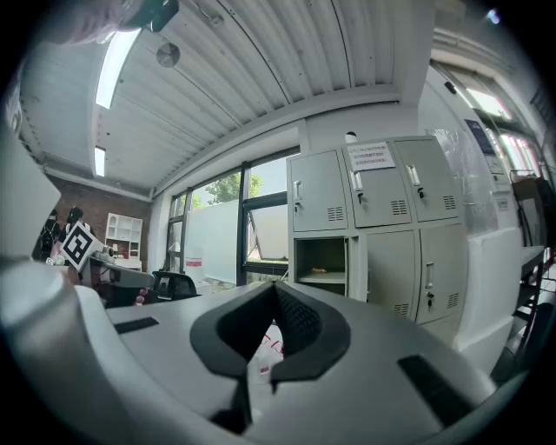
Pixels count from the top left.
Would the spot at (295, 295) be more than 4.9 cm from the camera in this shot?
Yes.

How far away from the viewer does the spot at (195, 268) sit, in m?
1.349 m.

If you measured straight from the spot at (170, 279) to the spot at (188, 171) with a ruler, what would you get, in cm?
234.5 cm.

